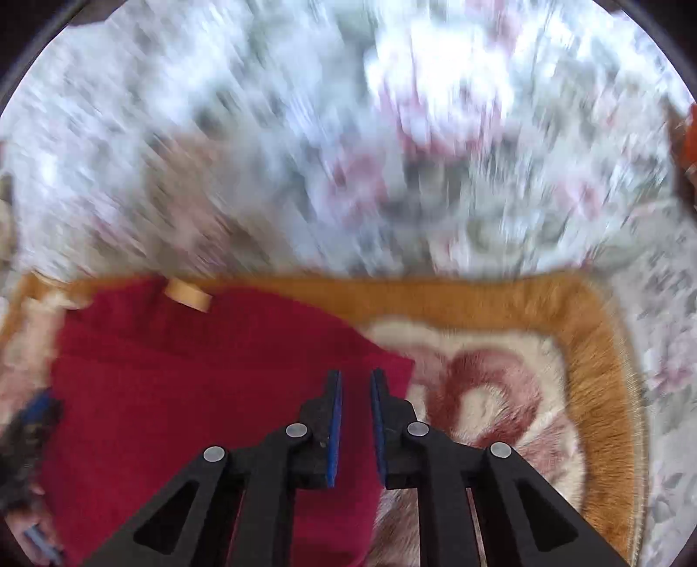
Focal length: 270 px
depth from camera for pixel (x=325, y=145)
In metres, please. It's roughly 0.172 m from the lens.
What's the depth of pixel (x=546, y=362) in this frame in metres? Its depth is about 0.151 m.
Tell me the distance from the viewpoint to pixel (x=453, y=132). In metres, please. Estimated at 0.155 m.
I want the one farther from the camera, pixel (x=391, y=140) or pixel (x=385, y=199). Pixel (x=385, y=199) is more distant.
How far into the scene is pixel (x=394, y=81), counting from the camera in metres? Its depth is about 0.142 m.
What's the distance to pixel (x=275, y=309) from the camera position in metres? 0.184 m from the camera.
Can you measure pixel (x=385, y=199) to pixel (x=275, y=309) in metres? roughly 0.115 m
